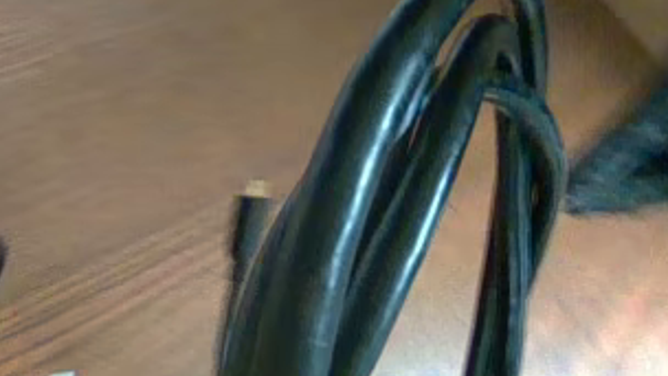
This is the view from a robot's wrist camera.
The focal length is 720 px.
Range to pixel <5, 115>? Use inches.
17.0 inches
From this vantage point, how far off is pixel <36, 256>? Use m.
0.399 metres
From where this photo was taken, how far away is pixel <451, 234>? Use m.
0.574 metres
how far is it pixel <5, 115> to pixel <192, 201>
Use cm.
13.0 centimetres
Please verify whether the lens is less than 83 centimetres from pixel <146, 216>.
yes
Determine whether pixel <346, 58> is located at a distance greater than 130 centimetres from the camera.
no
